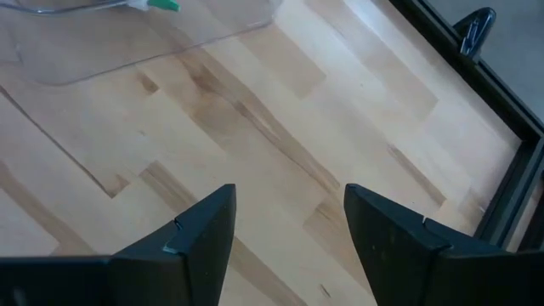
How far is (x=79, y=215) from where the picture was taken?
203 mm

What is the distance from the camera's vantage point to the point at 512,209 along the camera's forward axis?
286 mm

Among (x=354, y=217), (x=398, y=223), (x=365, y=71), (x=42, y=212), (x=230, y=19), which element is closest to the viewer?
(x=398, y=223)

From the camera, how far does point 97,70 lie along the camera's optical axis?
0.227 meters

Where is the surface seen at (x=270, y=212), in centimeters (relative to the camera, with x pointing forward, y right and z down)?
(24.1, 0.0, 5.3)

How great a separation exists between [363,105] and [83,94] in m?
0.257

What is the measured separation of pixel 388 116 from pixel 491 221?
6.01 inches

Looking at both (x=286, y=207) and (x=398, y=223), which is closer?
(x=398, y=223)

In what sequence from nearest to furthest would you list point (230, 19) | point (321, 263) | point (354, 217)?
point (354, 217) < point (321, 263) < point (230, 19)

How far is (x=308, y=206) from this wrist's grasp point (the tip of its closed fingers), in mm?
147

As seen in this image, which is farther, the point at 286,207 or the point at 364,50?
the point at 364,50

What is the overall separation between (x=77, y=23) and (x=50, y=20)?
0.019 metres

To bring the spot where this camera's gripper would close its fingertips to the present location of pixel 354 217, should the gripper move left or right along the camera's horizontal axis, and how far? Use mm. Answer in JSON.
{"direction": "right", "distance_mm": 19}

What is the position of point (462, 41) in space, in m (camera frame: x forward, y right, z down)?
(0.313, 0.219, -0.127)

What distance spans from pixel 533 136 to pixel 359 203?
36.6 centimetres

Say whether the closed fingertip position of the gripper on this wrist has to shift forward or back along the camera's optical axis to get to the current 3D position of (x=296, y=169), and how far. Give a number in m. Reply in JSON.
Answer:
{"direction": "forward", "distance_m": 0.146}

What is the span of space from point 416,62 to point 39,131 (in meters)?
0.374

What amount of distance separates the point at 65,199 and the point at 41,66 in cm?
10.8

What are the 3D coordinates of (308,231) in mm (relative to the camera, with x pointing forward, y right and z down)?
(246, 33, 71)

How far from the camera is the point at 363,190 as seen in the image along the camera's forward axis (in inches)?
3.81

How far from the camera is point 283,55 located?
0.277m

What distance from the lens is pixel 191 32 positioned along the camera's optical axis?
0.840ft

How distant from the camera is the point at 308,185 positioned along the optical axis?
25.5 centimetres

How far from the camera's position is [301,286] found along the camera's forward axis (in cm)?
23.4

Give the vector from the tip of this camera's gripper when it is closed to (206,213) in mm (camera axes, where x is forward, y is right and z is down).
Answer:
(-30, -29, -1)

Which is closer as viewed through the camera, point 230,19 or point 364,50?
point 230,19

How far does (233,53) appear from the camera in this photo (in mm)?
263
